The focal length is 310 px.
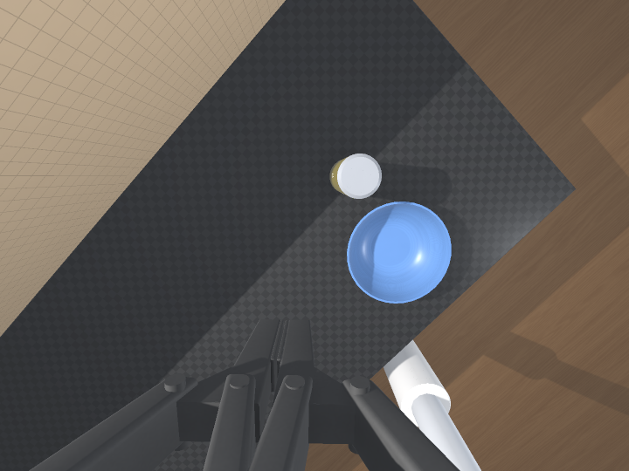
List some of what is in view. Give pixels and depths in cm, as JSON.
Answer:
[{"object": "can", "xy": [356, 175], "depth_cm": 36.8}, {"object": "bowl", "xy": [398, 252], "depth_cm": 52.1}]

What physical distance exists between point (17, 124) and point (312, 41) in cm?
42.3

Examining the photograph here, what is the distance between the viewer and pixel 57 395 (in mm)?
560

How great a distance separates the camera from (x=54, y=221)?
68.6 centimetres

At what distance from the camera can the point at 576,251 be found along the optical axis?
123.9 cm

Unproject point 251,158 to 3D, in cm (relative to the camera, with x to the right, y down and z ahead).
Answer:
(-9.9, -12.1, 49.1)

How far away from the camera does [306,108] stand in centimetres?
47.9

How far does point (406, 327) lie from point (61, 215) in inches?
29.89

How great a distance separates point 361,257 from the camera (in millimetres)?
511

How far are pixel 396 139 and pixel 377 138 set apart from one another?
29 mm

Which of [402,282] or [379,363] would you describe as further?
[379,363]

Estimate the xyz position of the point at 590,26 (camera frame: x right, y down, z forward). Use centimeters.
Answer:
(95.7, -72.4, 108.7)

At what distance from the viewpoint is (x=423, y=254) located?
513mm

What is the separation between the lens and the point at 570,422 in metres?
1.386

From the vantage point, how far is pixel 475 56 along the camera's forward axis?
1.096m

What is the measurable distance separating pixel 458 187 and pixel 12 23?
1.951ft

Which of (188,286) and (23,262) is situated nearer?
(188,286)
